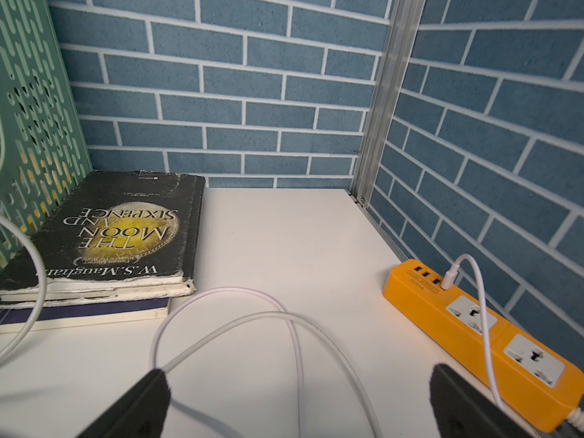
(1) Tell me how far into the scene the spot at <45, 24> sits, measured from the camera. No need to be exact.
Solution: Seen from the camera, the spot at <45, 24> lies at a depth of 0.31m.
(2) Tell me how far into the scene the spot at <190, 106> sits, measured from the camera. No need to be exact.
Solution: Seen from the camera, the spot at <190, 106> lies at a depth of 0.42m.
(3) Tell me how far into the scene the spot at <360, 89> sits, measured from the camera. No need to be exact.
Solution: Seen from the camera, the spot at <360, 89> lies at a depth of 0.45m.
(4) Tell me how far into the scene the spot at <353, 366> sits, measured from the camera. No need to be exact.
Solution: Seen from the camera, the spot at <353, 366> lies at a depth of 0.23m.
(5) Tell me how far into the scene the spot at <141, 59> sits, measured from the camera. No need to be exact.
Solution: Seen from the camera, the spot at <141, 59> lies at a depth of 0.37m.
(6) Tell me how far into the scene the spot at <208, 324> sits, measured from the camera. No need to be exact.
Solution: Seen from the camera, the spot at <208, 324> lies at a depth of 0.24m.
